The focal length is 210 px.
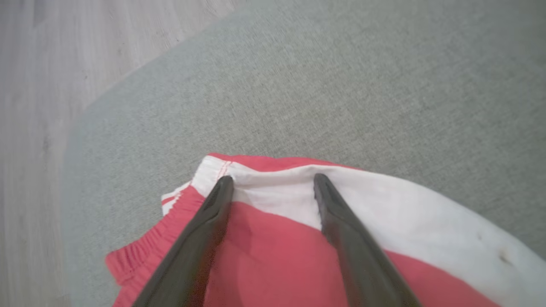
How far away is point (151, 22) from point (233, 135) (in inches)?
30.47

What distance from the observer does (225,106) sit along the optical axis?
15.7cm

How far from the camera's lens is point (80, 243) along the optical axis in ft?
0.611

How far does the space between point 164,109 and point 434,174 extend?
199 millimetres

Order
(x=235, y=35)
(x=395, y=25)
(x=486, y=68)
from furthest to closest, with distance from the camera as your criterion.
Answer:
1. (x=235, y=35)
2. (x=395, y=25)
3. (x=486, y=68)

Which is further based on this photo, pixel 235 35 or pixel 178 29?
pixel 178 29

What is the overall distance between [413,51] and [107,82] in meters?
0.898

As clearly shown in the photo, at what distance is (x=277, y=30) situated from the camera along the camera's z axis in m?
0.159

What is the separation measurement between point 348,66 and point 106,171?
0.723 feet

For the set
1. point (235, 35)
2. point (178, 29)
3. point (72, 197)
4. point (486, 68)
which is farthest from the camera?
point (178, 29)

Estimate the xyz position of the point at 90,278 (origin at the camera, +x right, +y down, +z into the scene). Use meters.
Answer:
(-0.161, 0.102, 0.175)

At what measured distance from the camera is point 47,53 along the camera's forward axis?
0.833m

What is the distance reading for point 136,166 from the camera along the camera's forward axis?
0.176 meters

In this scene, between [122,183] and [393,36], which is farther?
[122,183]

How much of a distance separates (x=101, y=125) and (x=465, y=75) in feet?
0.969

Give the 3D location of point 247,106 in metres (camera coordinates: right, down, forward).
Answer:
(-0.018, -0.041, 0.151)

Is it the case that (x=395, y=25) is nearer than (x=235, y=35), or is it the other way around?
(x=395, y=25)

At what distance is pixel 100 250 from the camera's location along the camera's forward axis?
0.573 ft

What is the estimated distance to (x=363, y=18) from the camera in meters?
0.140

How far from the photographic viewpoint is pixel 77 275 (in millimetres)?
182

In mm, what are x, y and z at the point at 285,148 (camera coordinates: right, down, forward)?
(8, -9, 134)

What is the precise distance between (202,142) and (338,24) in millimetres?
129

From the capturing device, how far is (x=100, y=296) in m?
0.168
